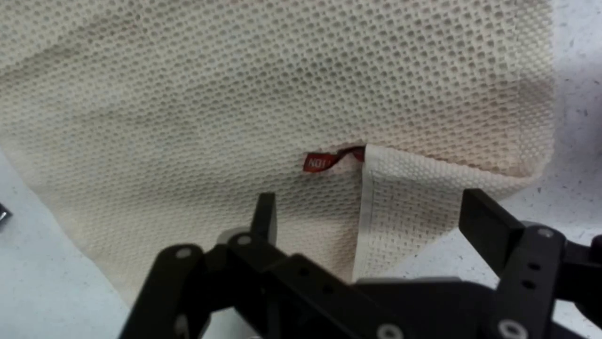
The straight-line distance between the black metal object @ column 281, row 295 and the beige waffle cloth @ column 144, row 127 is 6.8 inches.
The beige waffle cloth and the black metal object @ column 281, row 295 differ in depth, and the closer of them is the black metal object.
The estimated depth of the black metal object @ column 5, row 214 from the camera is 11.4 inches.
